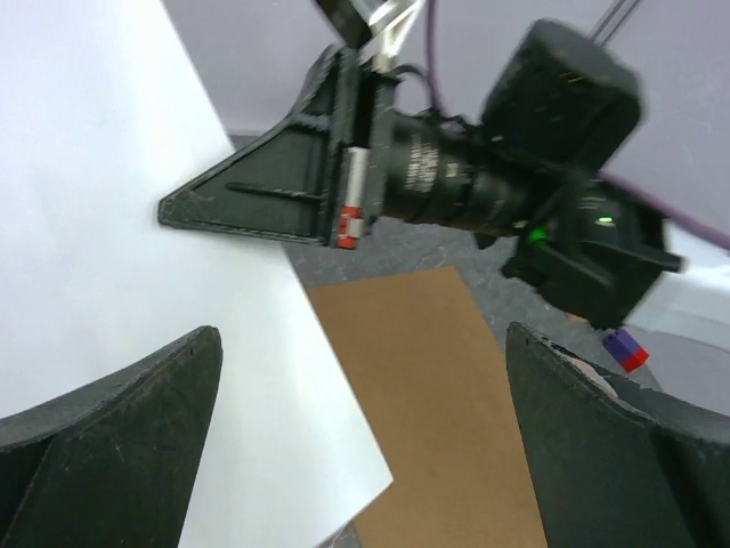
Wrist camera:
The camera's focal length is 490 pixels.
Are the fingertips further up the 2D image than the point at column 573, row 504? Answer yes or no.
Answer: Yes.
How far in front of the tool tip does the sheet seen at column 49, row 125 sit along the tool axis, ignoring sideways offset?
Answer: Close to 12.1 cm.
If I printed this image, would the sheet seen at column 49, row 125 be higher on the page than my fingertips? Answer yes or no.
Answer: Yes.
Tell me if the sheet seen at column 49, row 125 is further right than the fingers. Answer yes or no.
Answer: No.
